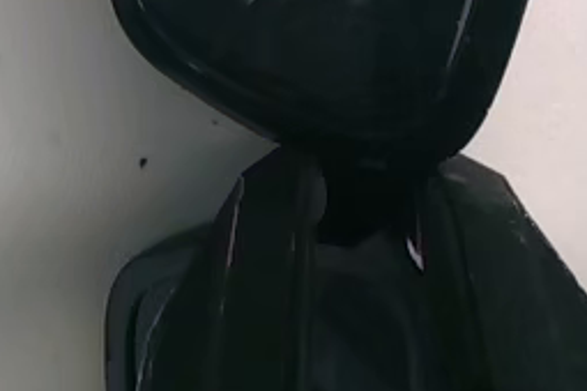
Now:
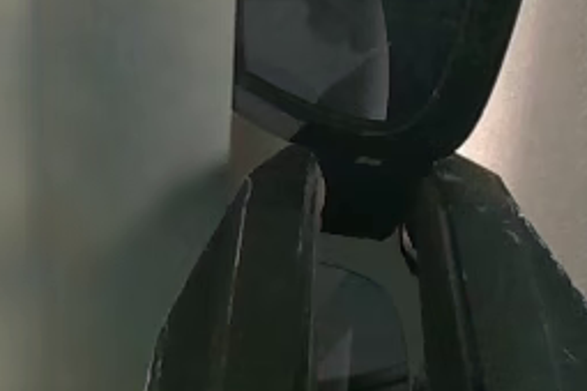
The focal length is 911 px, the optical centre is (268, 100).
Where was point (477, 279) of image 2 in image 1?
on the gripper
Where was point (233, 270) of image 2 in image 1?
on the gripper
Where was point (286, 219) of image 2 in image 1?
on the gripper
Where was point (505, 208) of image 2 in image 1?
on the gripper
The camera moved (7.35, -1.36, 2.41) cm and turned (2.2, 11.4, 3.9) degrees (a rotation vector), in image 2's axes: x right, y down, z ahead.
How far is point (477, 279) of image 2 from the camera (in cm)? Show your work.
Match in image 1: it moves with the camera, so can't triangulate
Estimated depth: about 9.2 cm
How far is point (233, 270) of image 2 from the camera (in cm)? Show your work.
Match in image 1: it moves with the camera, so can't triangulate
Estimated depth: about 9.7 cm
